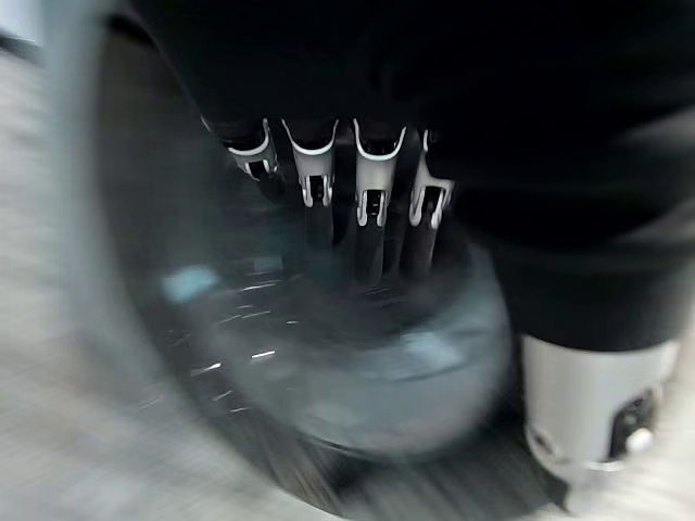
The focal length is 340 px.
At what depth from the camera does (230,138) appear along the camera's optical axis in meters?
0.10

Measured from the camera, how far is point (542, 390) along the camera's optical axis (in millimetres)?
91

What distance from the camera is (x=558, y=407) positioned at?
8.9 cm

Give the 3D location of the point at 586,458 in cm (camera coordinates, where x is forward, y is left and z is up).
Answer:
(9.3, -6.3, -4.9)

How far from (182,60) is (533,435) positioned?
0.419 ft

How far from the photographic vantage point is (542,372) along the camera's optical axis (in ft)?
0.29

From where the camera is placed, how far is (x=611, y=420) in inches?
3.30

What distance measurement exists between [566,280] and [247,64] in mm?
76

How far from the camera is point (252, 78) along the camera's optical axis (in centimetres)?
6.7

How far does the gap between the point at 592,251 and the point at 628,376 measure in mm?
35

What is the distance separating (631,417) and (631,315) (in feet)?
0.10

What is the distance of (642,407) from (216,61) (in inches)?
4.66

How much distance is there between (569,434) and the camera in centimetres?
9.2

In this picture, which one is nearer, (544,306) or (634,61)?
(634,61)

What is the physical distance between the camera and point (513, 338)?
254 mm

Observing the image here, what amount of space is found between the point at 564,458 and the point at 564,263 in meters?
0.06

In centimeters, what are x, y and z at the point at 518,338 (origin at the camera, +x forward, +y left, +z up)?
(9.1, -4.4, -1.5)

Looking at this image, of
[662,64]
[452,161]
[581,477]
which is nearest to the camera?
[662,64]

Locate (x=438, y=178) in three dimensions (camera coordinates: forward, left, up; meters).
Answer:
(0.073, -0.018, 0.022)

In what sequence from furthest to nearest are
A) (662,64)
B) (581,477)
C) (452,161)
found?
1. (581,477)
2. (452,161)
3. (662,64)

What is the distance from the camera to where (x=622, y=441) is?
8.6 centimetres

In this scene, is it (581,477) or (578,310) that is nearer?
(578,310)
